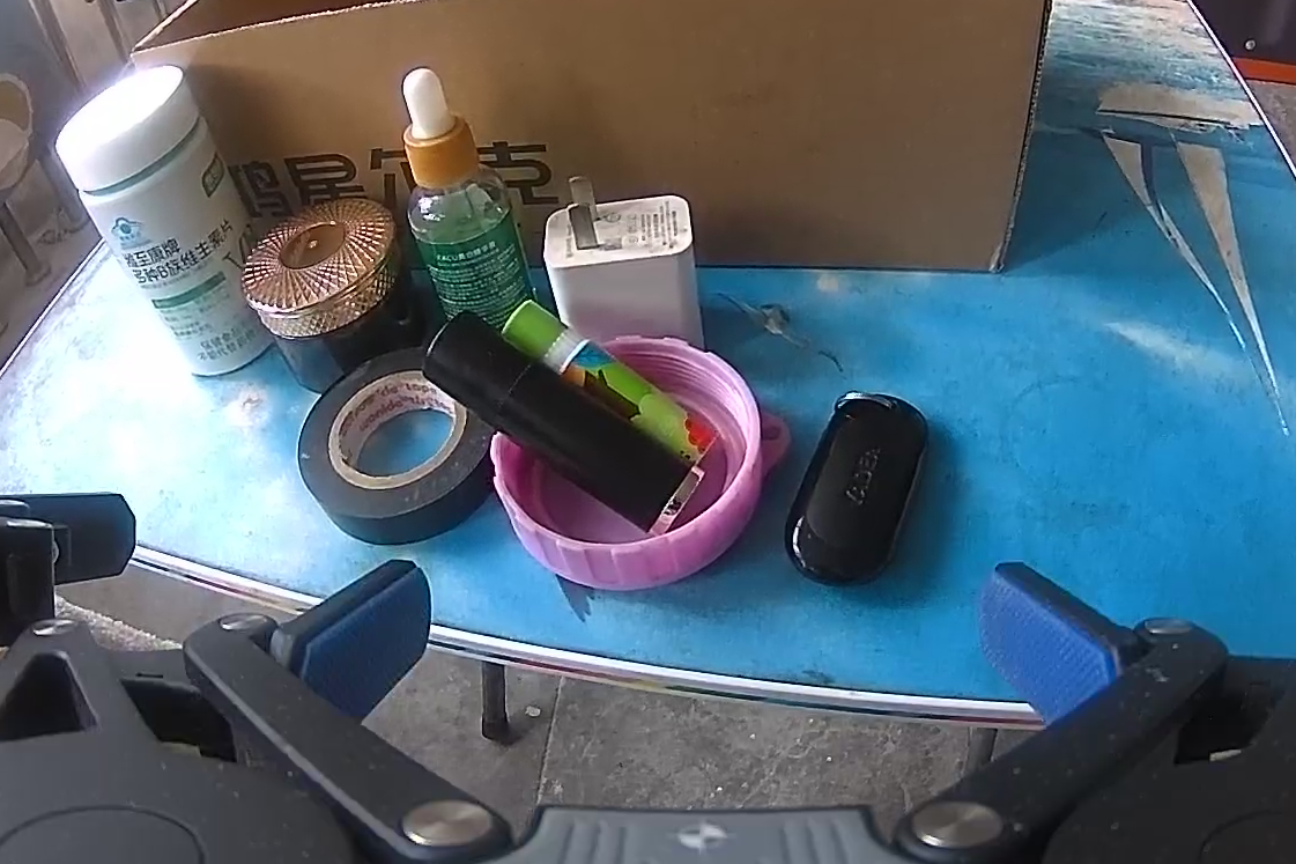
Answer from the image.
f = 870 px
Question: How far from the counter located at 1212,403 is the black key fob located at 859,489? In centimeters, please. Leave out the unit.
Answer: 13.5

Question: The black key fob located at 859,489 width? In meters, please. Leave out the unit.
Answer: 0.030

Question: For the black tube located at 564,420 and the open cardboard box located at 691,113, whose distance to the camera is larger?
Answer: open cardboard box

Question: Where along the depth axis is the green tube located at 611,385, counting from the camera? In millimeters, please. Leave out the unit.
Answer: 240

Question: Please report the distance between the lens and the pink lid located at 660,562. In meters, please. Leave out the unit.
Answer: 0.222

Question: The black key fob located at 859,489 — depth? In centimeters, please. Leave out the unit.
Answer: 23.4

